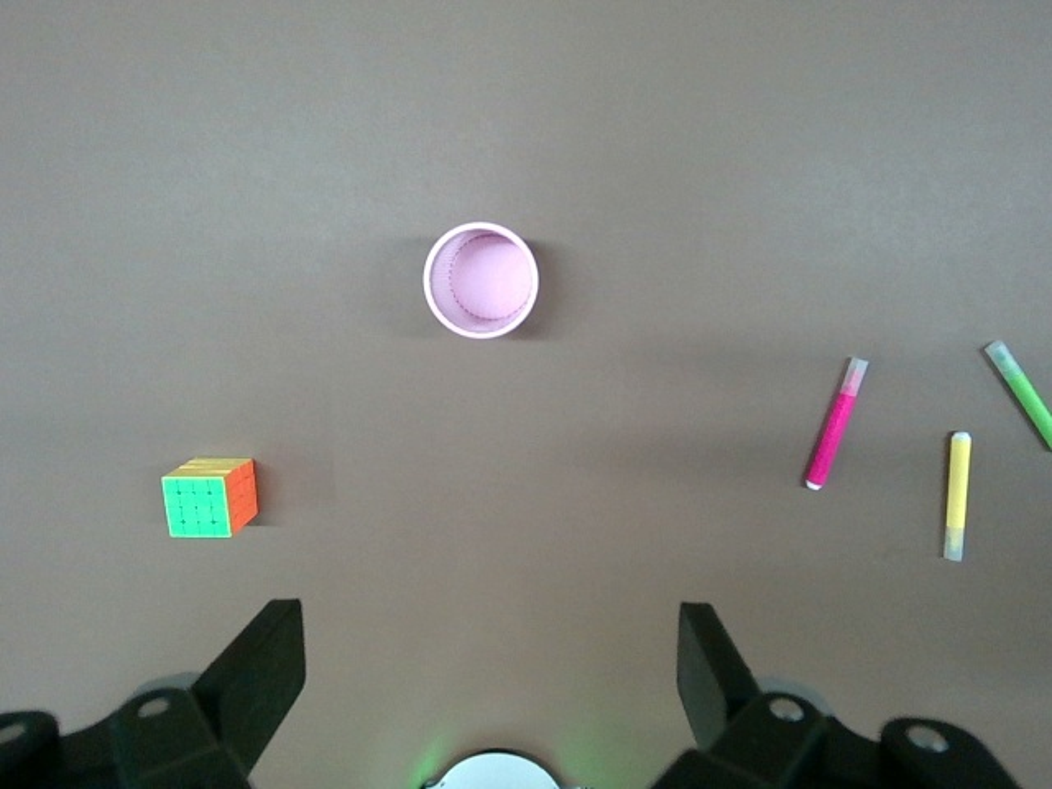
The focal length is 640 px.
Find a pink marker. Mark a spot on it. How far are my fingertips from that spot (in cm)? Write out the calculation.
Where the fingertips would meet: pixel (490, 642), depth ≈ 16.4 cm
Pink marker: pixel (839, 418), depth ≈ 60.7 cm
Forward = object depth - fingertip depth = 60.7 - 16.4 = 44.3 cm
Right of the fingertips ≈ 30.6 cm
Down from the fingertips ≈ -4.6 cm
Distance = sqrt(forward^2 + right^2 + down^2) = sqrt(44.3^2 + 30.6^2 + (-4.6)^2) = 54.0 cm
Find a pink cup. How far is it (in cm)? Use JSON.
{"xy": [480, 272], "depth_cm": 58.9}
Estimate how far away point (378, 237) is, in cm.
59.1
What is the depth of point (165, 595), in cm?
67.4
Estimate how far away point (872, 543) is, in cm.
64.2
